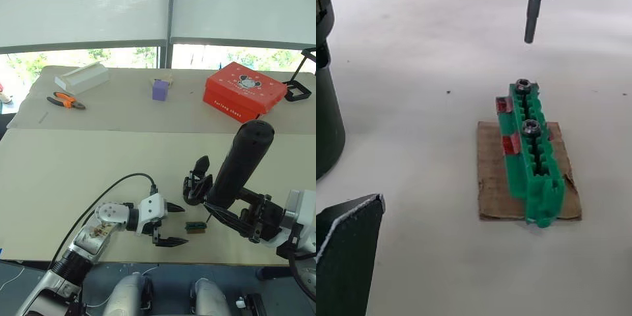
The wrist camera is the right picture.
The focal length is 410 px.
Please tell me whether the point at 512,138 or the point at 480,28 is farther from the camera.
Answer: the point at 480,28
Please tell me whether the small green block @ 532,158 or the point at 399,99 is farther from the camera.
Answer: the point at 399,99
Please tell me whether the point at 602,149 or the point at 567,247 is farther from the camera.
Answer: the point at 602,149
